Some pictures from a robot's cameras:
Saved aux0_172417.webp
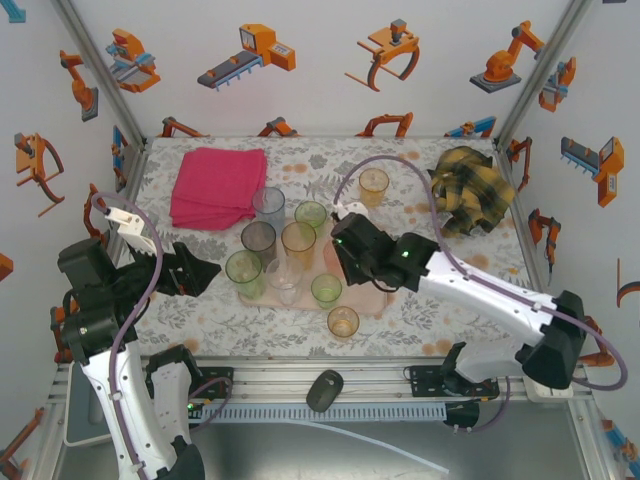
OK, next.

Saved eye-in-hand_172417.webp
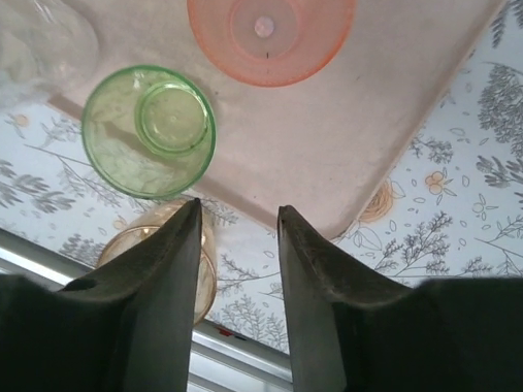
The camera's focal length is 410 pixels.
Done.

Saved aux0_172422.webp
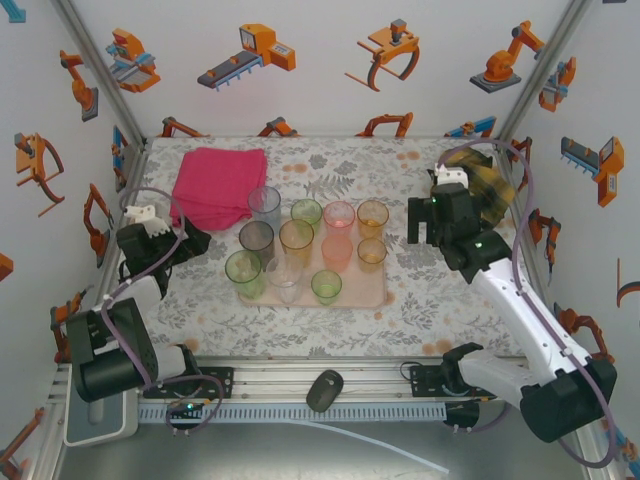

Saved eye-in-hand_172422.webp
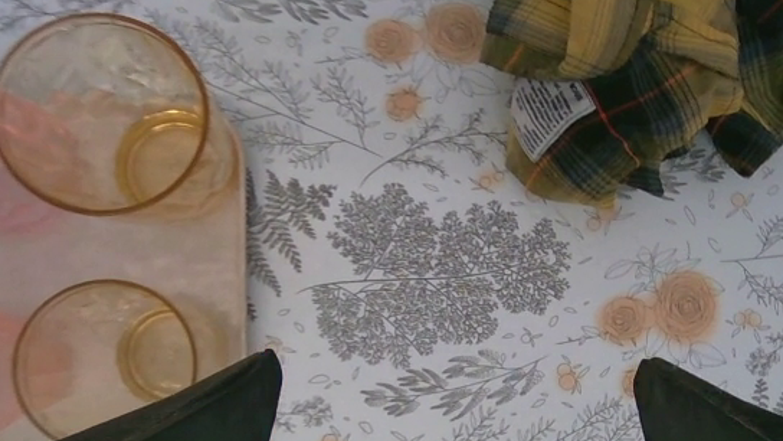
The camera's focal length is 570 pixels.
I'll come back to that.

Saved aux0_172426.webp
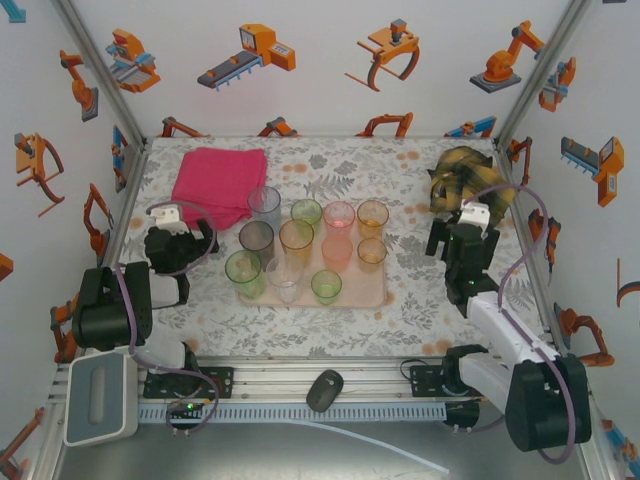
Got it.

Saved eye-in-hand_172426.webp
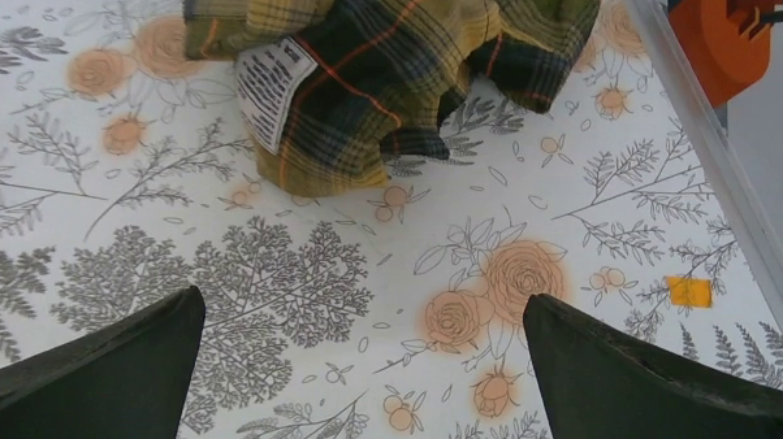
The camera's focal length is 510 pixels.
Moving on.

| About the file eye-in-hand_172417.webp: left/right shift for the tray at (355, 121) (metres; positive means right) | 0.081 |
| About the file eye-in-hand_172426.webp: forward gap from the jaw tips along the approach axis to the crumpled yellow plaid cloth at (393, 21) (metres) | 0.120 |
